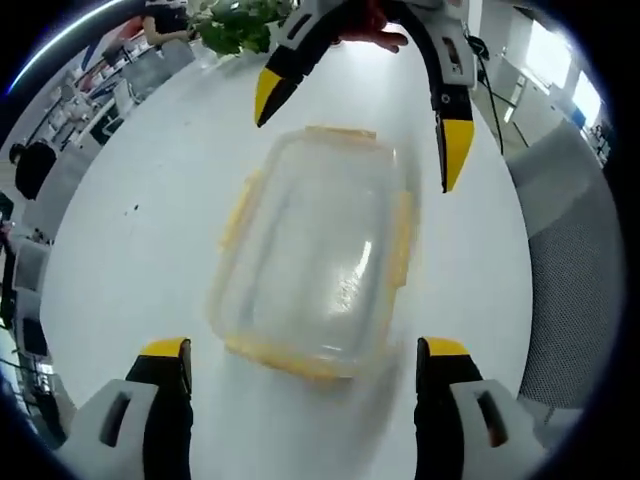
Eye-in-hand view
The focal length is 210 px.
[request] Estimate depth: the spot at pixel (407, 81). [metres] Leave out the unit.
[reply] 0.322
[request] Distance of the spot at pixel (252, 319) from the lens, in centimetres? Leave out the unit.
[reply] 17.7
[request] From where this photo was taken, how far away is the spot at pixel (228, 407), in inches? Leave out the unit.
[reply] 5.6
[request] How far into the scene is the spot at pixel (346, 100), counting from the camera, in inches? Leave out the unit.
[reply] 11.5
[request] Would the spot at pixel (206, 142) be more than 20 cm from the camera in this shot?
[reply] Yes.
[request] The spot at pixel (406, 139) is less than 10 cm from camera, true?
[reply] No.
